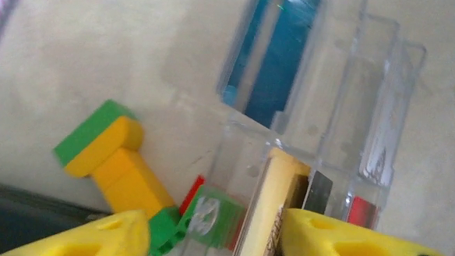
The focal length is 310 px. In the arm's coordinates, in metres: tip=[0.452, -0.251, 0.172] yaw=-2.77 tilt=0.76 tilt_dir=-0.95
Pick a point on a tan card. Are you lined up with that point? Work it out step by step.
Tan card: pixel (267, 236)
Where the gripper would land, going straight down: (240, 217)
Gap right in the image ≈ 0.012 m
Gap up in the image ≈ -0.009 m
Image right, in the arm's axes = (cos(yaw), sin(yaw)) = (cos(-2.77), sin(-2.77)) = (-0.932, -0.363)
Image up, in the arm's axes = (-sin(yaw), cos(yaw)) = (0.363, -0.932)
Move = gap right × image right + gap up × image up = 0.012 × (-0.932, -0.363) + (-0.009) × (0.363, -0.932) = (-0.014, 0.004) m
Target = tip + move = (0.452, -0.251) + (-0.014, 0.004) = (0.438, -0.247) m
Length of the move = √((-0.014)² + 0.004²) = 0.015 m
Lined up (within 0.02 m)? 0.015 < 0.02, so yes
